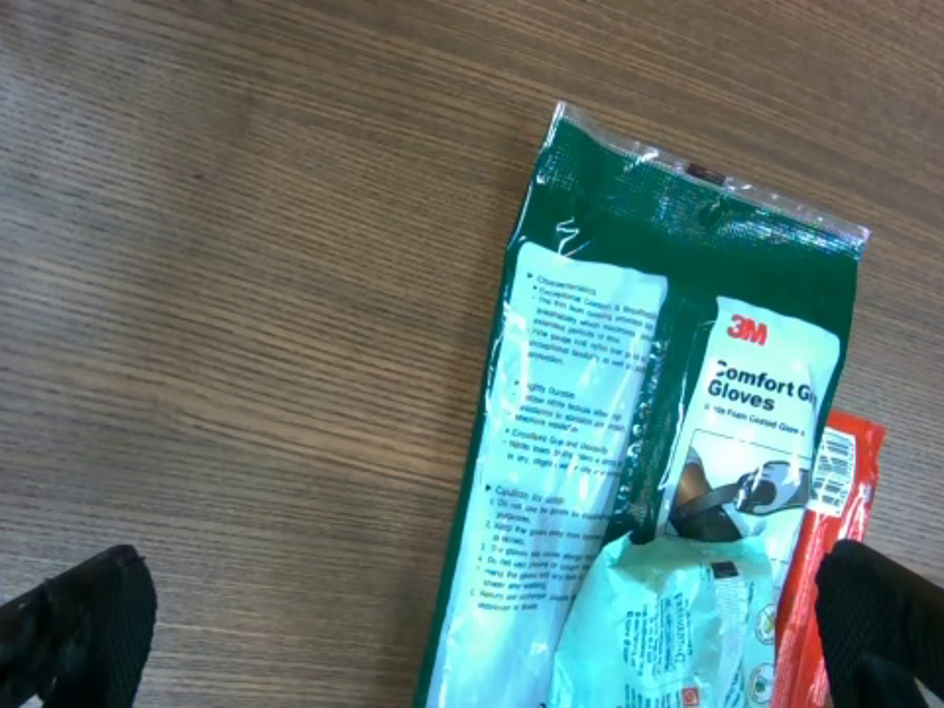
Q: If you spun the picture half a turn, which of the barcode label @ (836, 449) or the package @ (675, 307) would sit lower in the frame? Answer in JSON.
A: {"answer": "the package"}
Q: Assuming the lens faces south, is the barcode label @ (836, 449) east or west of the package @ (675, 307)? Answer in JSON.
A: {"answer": "west"}
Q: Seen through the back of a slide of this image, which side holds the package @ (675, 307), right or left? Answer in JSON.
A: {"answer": "left"}
